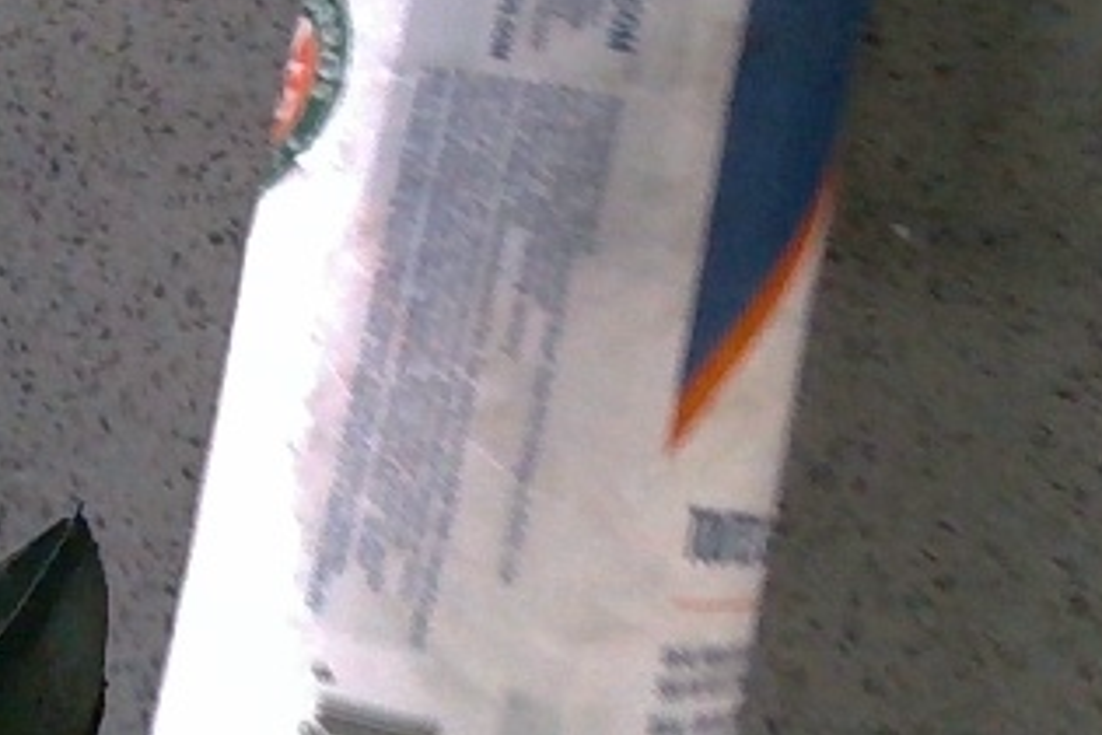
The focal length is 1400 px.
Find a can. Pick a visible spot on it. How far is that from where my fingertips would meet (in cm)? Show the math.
Where the fingertips would meet: at (663, 568), depth: about 10.0 cm
Can: at (463, 638), depth: about 14.5 cm
Ahead = object depth - fingertip depth = 14.5 - 10.0 = 4.5 cm
Right of the fingertips: about -1.7 cm
Down from the fingertips: about 1.7 cm
Total distance = sqrt(ahead^2 + right^2 + down^2) = sqrt(4.5^2 + (-1.7)^2 + 1.7^2) = 5.1 cm
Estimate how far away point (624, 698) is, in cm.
15.1
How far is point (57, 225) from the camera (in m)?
0.239
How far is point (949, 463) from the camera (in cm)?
19.9
